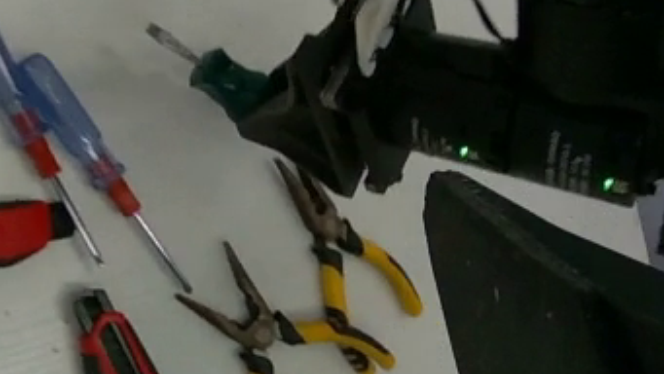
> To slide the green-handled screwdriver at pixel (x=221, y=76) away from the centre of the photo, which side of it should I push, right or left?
right
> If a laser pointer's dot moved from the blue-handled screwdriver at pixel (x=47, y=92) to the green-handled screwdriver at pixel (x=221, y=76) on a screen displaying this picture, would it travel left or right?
right
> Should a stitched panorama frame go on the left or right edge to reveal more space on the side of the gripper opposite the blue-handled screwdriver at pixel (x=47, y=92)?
right
